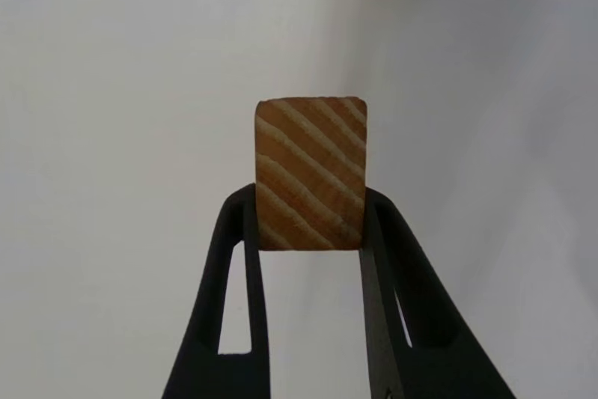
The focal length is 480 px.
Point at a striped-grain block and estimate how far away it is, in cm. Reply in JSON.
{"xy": [310, 129], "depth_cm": 10.6}
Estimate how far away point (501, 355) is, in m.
0.318
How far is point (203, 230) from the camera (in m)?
0.298
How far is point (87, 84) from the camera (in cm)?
25.3
